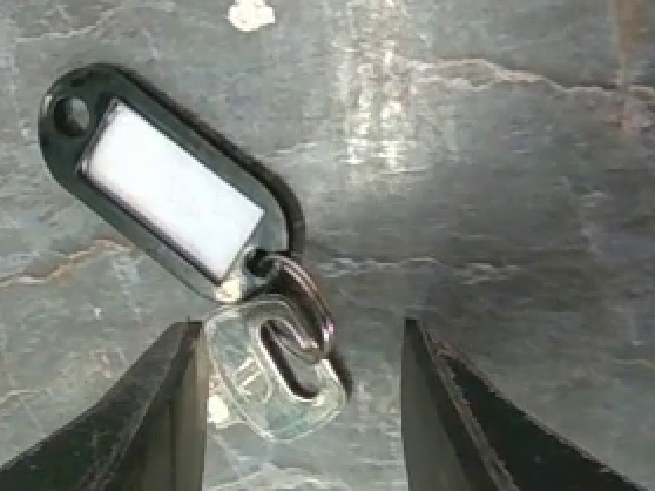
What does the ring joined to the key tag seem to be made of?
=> The ring seems to be made of metal.
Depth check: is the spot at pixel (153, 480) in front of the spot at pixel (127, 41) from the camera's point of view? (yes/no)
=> Yes.
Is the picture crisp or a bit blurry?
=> A bit blurry
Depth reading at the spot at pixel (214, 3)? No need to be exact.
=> About 15 centimetres.
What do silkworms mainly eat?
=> Silkworms mainly eat mulberry leaves.
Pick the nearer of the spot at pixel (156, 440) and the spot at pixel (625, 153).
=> The spot at pixel (156, 440).
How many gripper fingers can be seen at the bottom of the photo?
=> There are two gripper fingers.
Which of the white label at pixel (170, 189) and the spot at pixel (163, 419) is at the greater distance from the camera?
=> The white label at pixel (170, 189).
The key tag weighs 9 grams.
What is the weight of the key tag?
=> 9 grams
